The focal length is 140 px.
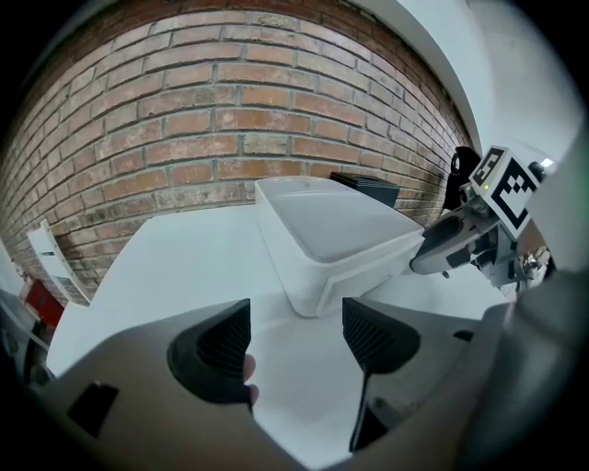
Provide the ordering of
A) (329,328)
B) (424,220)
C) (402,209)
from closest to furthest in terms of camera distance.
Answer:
(329,328)
(402,209)
(424,220)

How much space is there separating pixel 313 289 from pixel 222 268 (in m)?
0.14

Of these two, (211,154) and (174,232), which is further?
(211,154)

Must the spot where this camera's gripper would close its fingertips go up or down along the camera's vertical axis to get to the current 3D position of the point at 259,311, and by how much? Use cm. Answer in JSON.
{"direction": "down", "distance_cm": 3.5}

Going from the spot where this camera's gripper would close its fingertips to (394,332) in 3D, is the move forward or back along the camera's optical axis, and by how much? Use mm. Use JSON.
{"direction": "back", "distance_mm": 63}

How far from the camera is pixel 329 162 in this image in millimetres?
376

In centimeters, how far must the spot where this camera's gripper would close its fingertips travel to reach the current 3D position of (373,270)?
6.8

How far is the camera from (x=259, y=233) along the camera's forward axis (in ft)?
0.85

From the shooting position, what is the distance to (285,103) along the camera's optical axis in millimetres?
256

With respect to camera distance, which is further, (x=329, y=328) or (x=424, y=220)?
(x=424, y=220)

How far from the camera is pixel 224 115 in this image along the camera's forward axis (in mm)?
230

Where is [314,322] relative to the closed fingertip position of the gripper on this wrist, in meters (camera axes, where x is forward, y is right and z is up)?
(0.022, 0.011, -0.044)

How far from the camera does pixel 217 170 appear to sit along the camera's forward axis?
0.29 m

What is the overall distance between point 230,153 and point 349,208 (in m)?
0.29

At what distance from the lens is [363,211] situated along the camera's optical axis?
18.5cm

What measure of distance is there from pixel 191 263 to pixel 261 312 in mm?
133

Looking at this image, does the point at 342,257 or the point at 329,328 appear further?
the point at 329,328

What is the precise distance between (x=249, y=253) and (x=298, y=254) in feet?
0.44

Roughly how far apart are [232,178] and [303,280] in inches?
12.27

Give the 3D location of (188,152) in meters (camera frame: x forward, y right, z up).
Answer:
(0.241, -0.244, 0.179)

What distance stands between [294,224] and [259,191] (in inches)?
4.42

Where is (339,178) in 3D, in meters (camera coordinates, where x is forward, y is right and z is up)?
(0.364, 0.119, 0.149)

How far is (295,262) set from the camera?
11.3cm

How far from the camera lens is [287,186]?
0.24 meters

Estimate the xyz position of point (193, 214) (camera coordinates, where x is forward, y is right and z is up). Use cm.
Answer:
(29.9, -25.4, 4.1)

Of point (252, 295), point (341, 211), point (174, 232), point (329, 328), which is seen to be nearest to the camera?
point (329, 328)

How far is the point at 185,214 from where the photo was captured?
296mm
